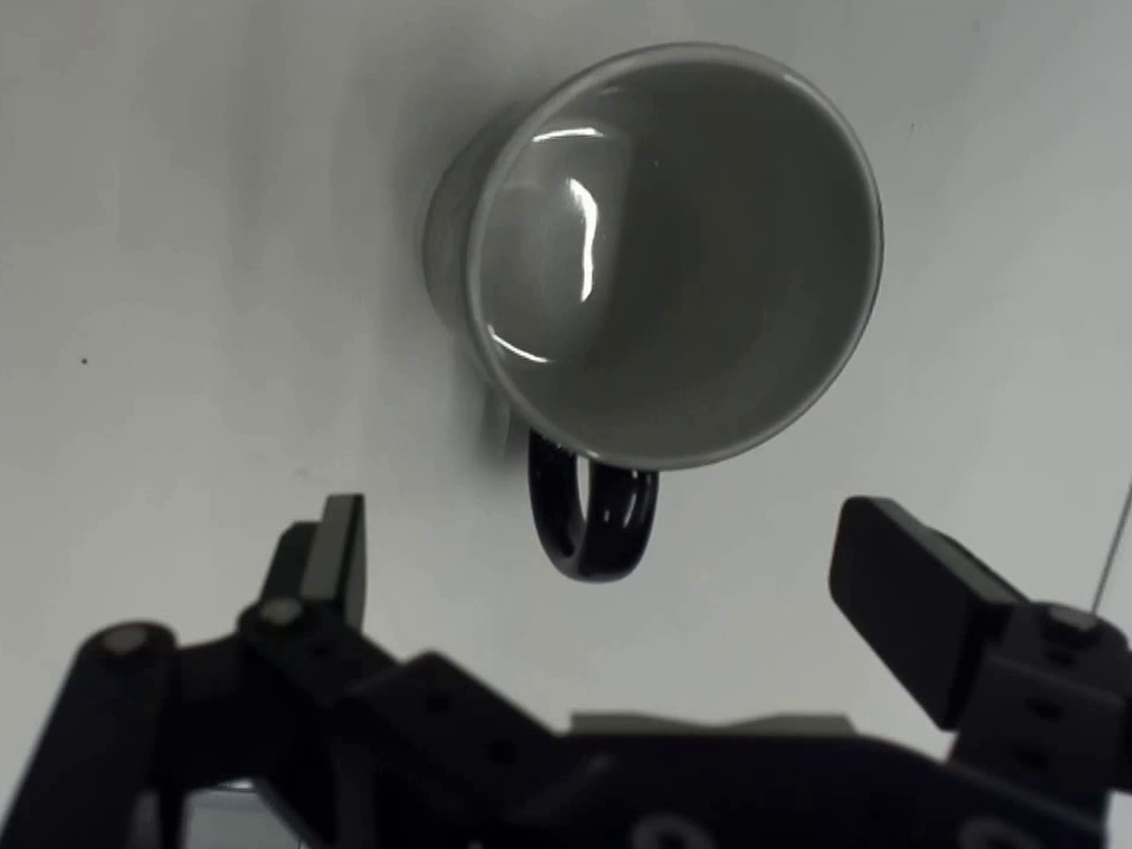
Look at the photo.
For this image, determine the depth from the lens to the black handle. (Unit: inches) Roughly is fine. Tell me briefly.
9 inches from the camera.

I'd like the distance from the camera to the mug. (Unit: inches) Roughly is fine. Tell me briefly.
The depth is 10 inches.

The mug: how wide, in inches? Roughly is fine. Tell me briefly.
3 inches wide.

